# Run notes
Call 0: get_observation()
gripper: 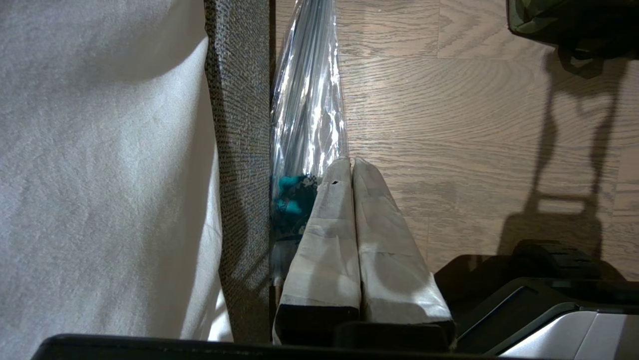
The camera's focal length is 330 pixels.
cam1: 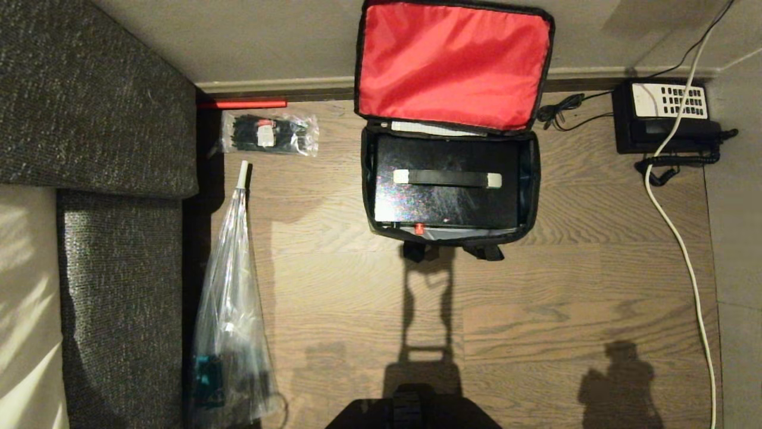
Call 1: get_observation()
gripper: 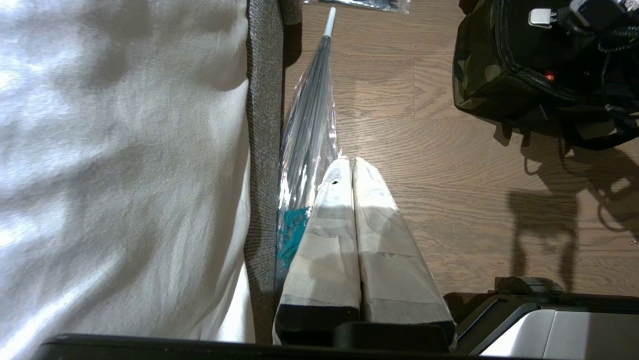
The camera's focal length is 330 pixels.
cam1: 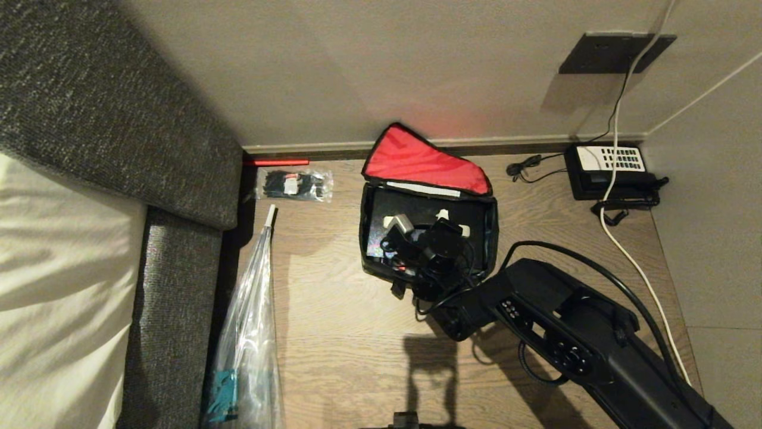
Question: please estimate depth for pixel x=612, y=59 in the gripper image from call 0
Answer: 512 mm

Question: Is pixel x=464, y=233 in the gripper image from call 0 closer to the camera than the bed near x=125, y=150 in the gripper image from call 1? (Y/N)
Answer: N

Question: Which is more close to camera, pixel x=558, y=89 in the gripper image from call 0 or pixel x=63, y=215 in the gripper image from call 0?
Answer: Pixel x=63, y=215 in the gripper image from call 0

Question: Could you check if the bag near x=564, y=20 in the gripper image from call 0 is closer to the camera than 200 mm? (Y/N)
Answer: N

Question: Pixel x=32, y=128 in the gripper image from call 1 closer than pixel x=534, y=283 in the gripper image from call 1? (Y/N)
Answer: Y

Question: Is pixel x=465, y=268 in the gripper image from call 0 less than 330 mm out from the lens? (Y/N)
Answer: N

